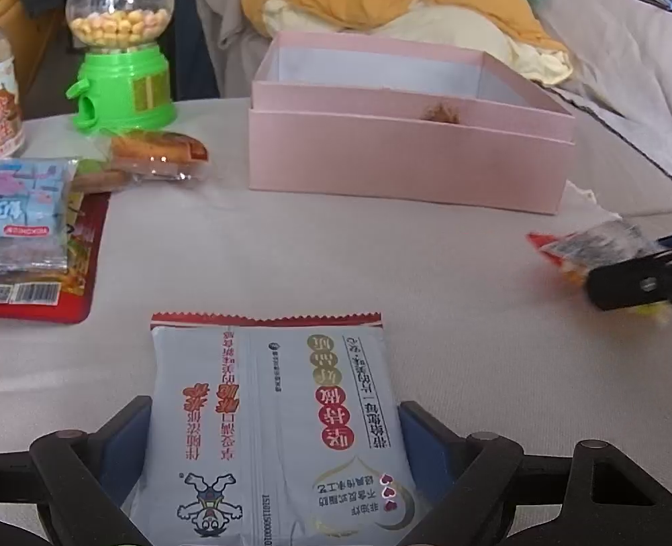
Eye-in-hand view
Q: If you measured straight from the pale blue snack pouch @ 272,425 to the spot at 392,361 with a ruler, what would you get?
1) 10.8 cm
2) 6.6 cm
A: 2) 6.6 cm
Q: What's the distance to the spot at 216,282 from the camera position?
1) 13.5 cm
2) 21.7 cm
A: 2) 21.7 cm
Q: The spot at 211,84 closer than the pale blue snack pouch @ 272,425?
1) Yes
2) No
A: 2) No
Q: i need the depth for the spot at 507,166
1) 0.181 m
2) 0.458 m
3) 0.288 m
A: 3) 0.288 m
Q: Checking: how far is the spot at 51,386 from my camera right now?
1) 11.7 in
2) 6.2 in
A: 2) 6.2 in
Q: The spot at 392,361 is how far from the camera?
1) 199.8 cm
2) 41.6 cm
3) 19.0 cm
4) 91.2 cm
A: 3) 19.0 cm
